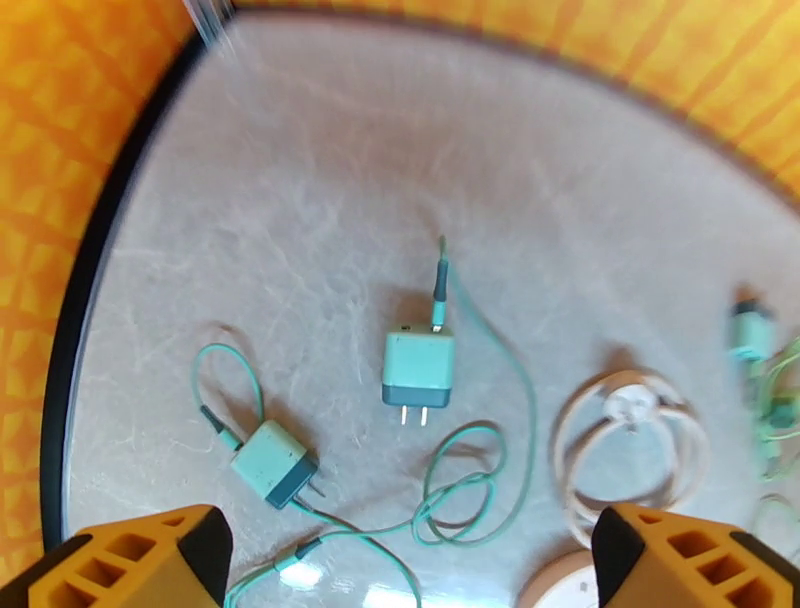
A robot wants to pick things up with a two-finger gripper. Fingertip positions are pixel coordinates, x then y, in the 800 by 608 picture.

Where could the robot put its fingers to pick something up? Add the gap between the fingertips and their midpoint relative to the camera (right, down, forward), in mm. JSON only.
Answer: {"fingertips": [[273, 529], [322, 575]], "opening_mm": 49, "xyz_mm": [-75, 164, 256]}

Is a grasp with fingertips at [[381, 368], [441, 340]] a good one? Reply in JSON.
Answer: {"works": false, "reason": "too_narrow"}

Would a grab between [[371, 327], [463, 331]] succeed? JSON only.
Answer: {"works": true}

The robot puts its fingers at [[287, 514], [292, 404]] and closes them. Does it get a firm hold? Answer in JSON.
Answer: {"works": true}

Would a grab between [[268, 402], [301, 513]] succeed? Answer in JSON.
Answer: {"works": true}

